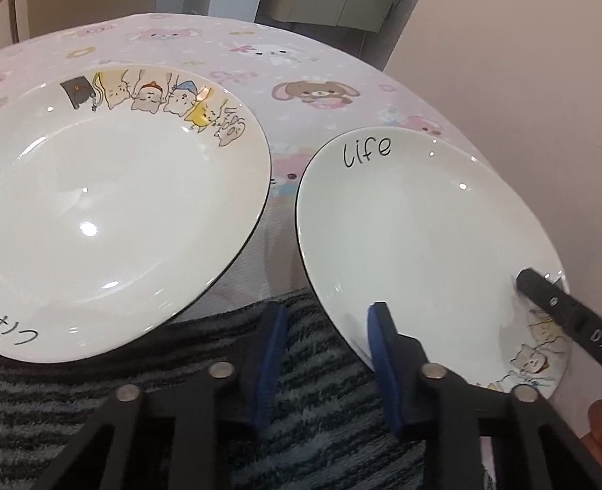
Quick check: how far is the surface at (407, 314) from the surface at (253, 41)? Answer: 13.3 inches
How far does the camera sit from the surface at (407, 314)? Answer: 6.1 inches
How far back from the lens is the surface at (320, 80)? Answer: 11.5 inches
